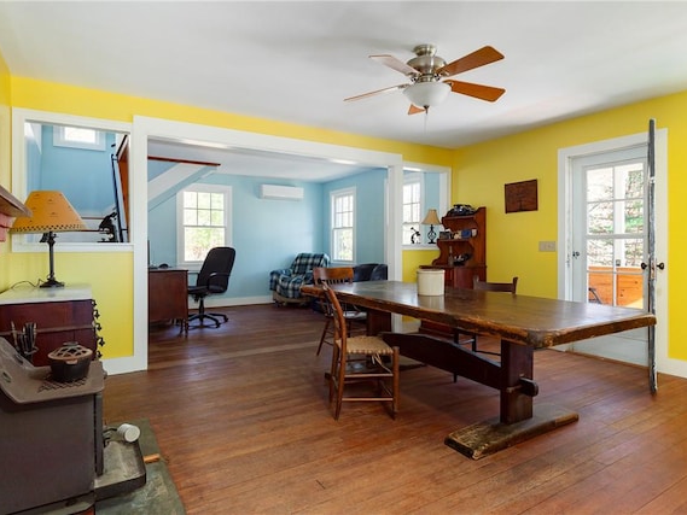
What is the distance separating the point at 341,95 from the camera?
11.5ft

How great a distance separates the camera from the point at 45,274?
10.7 feet

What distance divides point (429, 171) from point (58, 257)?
4.31m

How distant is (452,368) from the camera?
2.71 m

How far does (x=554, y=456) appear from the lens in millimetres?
2029

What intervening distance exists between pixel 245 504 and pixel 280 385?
1.43 m

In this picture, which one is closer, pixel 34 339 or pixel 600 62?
pixel 34 339

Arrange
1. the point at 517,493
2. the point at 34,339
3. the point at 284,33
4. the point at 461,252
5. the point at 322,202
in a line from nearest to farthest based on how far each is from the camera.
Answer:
the point at 517,493
the point at 34,339
the point at 284,33
the point at 461,252
the point at 322,202

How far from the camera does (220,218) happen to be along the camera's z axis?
727 centimetres

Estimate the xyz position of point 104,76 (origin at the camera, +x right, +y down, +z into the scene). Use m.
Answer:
(-1.82, -1.38, 3.12)

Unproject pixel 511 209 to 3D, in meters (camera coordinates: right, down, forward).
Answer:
(1.96, -0.56, 4.77)

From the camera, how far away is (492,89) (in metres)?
2.55

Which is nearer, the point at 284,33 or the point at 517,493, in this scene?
the point at 517,493

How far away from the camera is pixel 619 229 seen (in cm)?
384

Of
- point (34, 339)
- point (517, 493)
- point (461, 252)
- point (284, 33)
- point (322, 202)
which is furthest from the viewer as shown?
point (322, 202)

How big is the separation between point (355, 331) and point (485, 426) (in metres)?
2.90

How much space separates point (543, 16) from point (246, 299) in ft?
20.7

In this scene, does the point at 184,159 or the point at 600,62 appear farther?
the point at 184,159

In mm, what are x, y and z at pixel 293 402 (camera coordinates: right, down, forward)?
(-333, 972, 2744)

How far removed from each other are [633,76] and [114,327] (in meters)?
4.58

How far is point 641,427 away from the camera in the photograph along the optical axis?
235cm

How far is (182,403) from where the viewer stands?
2.73 meters

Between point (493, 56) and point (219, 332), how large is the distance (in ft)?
13.7
